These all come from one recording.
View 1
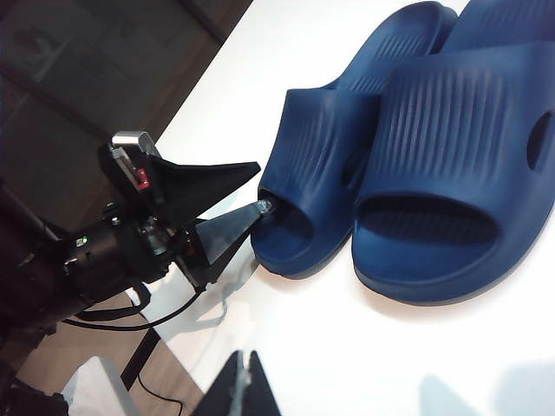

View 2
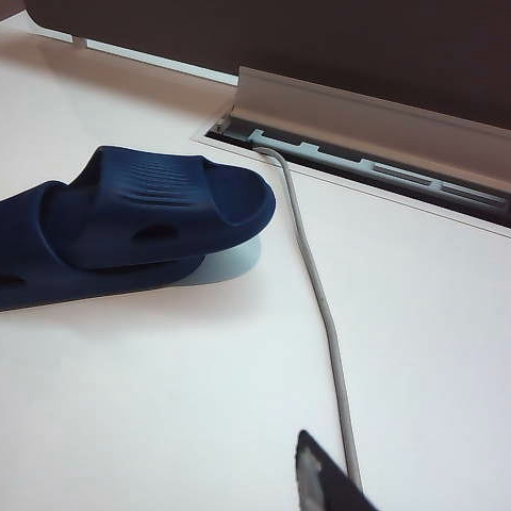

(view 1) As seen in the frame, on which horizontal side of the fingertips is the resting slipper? right
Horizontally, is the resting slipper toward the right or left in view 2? left
